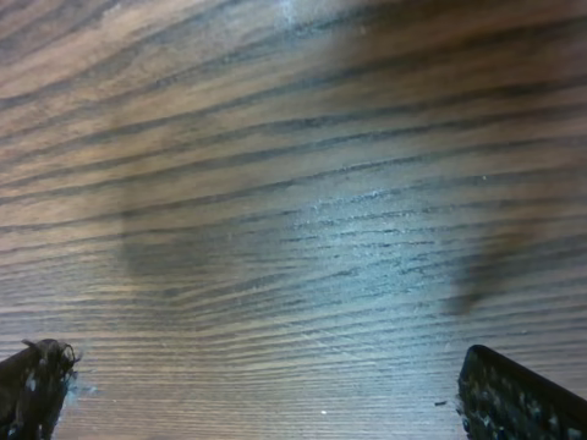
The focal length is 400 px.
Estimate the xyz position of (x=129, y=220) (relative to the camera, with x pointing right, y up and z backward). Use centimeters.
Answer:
(-4.6, 0.0, -10.7)

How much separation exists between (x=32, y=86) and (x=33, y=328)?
105 mm

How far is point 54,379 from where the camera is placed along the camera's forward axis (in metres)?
0.082

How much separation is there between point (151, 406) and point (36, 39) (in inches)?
5.90

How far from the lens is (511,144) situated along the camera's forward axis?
7.9cm

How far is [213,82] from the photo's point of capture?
81 millimetres

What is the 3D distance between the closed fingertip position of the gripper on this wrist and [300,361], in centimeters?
4.0

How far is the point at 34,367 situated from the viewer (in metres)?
0.076

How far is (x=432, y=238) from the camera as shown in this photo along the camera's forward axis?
0.095m

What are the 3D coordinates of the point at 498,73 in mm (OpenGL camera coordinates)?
(36, 26, -72)

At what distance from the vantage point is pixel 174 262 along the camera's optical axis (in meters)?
0.114

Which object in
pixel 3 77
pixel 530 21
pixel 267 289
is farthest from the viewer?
pixel 267 289

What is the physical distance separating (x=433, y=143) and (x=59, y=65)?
82mm

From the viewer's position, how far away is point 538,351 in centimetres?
11.1

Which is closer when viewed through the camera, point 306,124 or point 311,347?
point 306,124

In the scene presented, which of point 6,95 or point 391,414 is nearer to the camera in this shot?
point 6,95

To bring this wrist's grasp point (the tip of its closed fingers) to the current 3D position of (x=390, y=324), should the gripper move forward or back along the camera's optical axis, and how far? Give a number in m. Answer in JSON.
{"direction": "forward", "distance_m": 0.020}

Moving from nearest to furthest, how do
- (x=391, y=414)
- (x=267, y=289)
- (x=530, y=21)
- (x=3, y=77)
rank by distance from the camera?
1. (x=530, y=21)
2. (x=3, y=77)
3. (x=267, y=289)
4. (x=391, y=414)

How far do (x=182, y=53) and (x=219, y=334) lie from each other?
8.9 centimetres

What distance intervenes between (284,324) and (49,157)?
81mm

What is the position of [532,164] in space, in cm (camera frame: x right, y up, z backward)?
(4.7, 1.1, -8.1)

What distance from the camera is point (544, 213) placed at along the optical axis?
0.285ft

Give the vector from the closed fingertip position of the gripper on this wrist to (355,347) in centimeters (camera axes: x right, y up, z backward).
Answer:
(2.5, -0.5, -2.8)

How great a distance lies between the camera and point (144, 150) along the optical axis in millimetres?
93

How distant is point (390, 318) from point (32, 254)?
0.114 meters

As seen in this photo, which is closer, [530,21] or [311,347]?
[530,21]

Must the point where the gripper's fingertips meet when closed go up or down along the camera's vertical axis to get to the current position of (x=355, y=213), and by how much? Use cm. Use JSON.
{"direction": "up", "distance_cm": 3.6}
